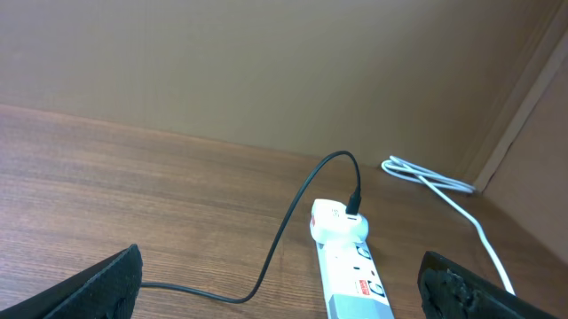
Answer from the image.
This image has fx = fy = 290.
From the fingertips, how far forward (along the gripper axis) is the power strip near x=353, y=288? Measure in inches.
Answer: Estimated 5.6 inches.
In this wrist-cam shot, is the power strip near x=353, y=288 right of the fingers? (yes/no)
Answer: Yes
